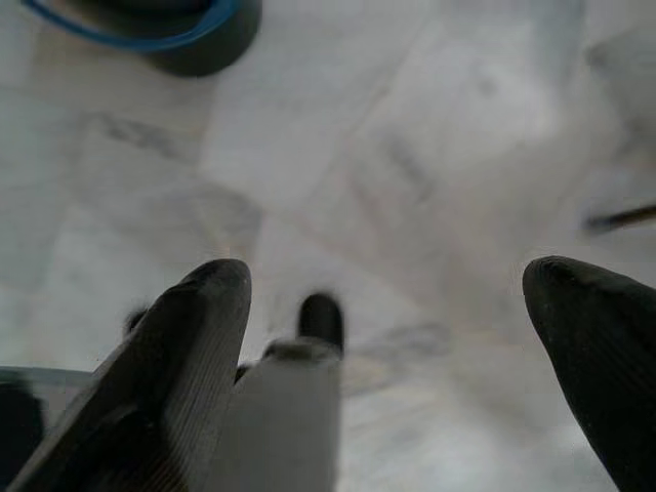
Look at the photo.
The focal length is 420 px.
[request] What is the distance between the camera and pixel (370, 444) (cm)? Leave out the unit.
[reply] 63.0
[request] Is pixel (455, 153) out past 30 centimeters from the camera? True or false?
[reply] True
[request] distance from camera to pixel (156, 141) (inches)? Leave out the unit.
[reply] 26.8
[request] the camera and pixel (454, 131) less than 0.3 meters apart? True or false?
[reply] False
